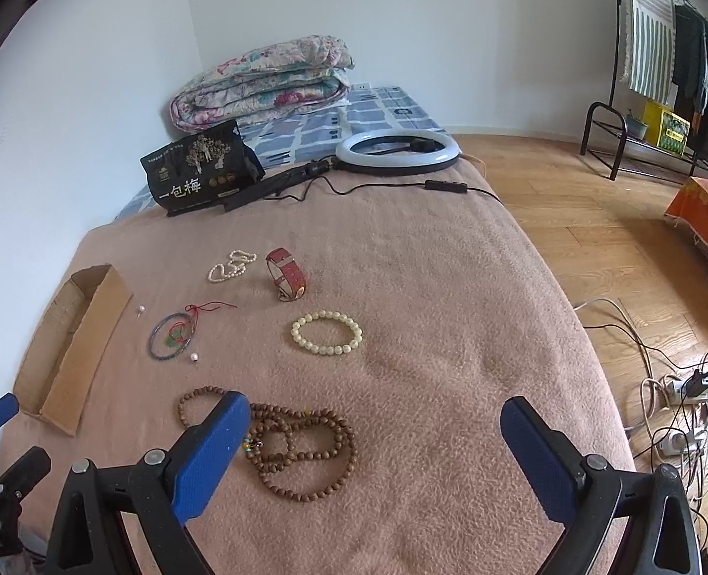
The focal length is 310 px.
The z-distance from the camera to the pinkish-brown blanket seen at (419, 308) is 12.0 in.
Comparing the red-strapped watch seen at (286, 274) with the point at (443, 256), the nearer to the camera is the red-strapped watch seen at (286, 274).
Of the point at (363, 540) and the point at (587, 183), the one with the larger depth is the point at (587, 183).
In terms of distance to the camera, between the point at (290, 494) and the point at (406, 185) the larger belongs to the point at (406, 185).
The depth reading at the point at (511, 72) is 48.3 in.
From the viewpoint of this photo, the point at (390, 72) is 51.2 in away.
